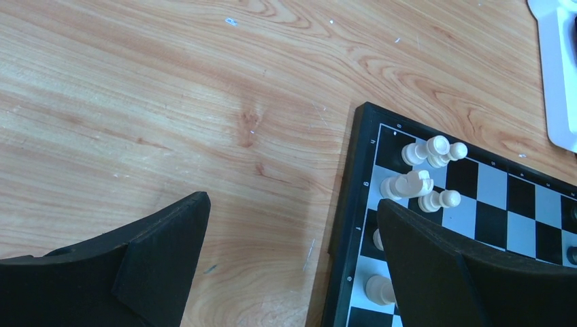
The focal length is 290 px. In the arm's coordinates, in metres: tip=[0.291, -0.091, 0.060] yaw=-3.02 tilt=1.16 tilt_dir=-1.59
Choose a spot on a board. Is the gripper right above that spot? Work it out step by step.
Board: at (512, 214)
Where the gripper would land: (269, 212)
Gap right in the image ~ 0.200 m
Gap up in the image ~ 0.008 m
Image right, in the arm's axes = (cos(yaw), sin(yaw)) = (cos(-3.02), sin(-3.02)) = (-0.993, -0.121)
Image up, in the arm's axes = (-sin(yaw), cos(yaw)) = (0.121, -0.993)
Move = gap right * image right + gap up * image up = 0.200 * (-0.993, -0.121) + 0.008 * (0.121, -0.993) = (-0.198, -0.032) m
Goal = tip + move = (0.291, -0.091) + (-0.198, -0.032) = (0.093, -0.123) m
Distance to move = sqrt((-0.198)**2 + (-0.032)**2) = 0.201 m
Lined up (within 0.02 m)? 0.201 >= 0.02, so no
